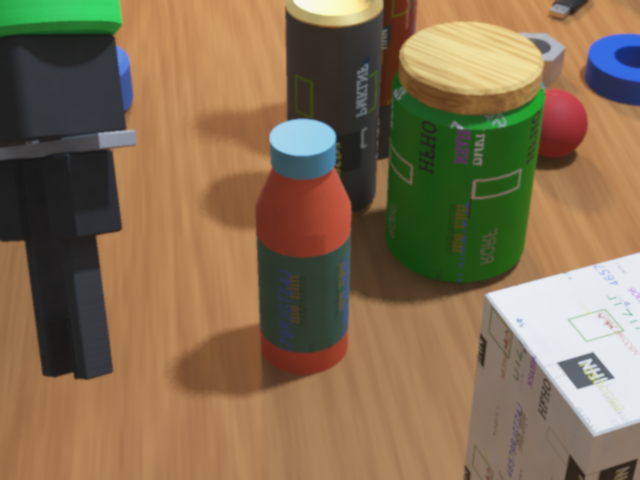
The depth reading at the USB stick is 902 mm.
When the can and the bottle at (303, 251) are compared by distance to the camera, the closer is the bottle.
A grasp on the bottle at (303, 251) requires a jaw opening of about 44 mm.
